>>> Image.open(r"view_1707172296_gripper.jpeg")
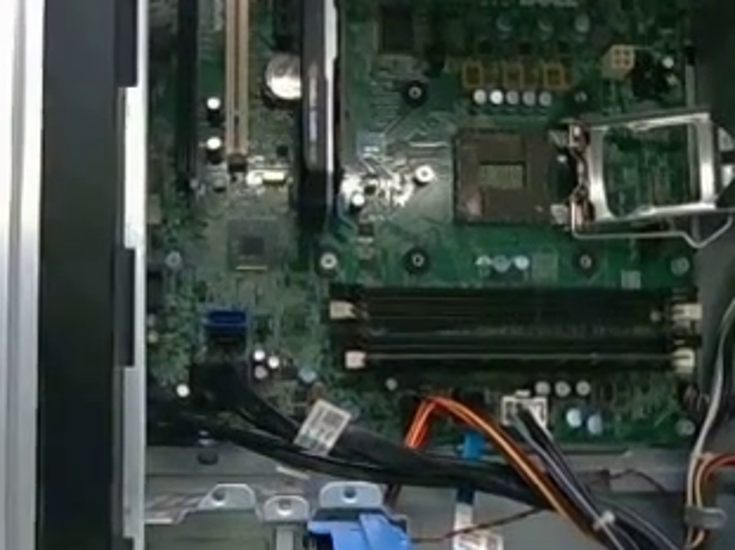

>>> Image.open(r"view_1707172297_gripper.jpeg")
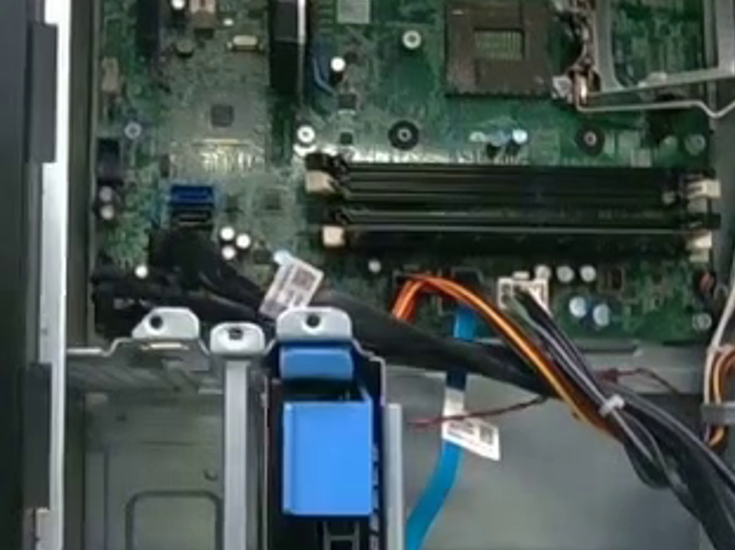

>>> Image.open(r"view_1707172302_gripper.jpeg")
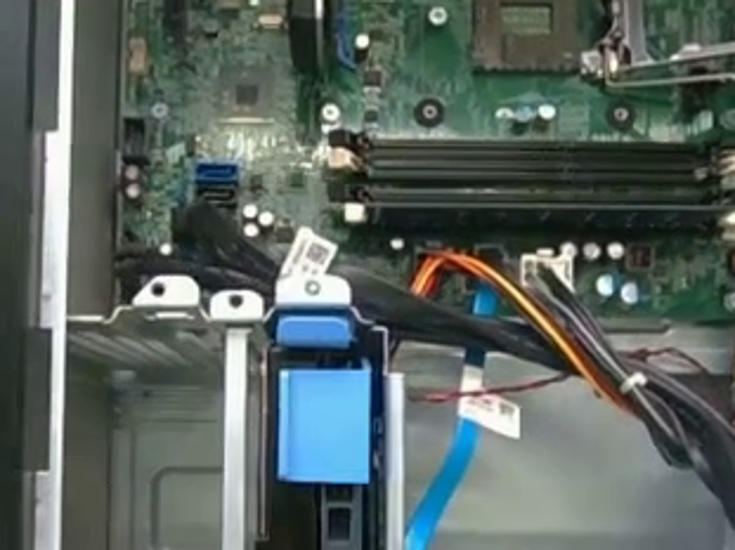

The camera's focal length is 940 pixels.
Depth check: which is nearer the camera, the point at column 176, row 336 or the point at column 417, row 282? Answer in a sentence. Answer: The point at column 176, row 336 is closer.
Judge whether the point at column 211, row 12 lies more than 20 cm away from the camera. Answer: Yes.
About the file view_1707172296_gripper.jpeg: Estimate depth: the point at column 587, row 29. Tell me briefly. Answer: Maybe 44.0 cm.
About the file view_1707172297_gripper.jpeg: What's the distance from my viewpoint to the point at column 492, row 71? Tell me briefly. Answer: Estimated at 38.5 cm.
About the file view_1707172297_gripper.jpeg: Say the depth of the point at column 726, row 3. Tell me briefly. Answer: 37.8 cm or so.
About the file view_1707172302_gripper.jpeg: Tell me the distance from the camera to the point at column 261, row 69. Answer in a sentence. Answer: I'd say 37.6 cm.
